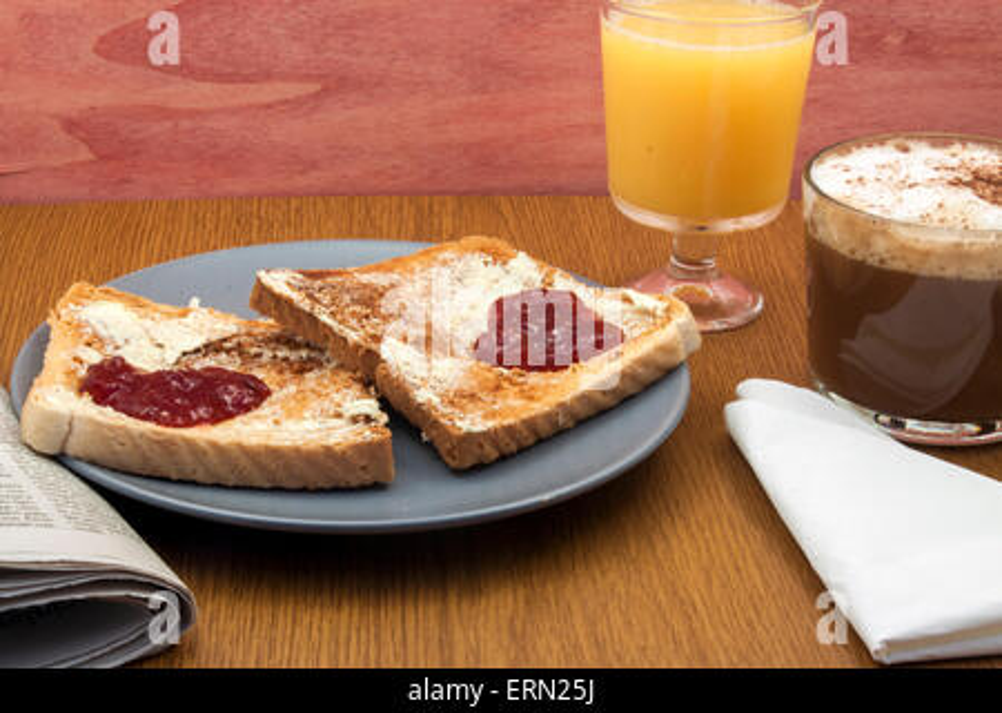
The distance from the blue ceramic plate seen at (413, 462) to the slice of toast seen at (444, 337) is 74 mm.
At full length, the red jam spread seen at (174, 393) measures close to 58 mm.
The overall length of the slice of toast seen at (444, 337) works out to 144 mm.
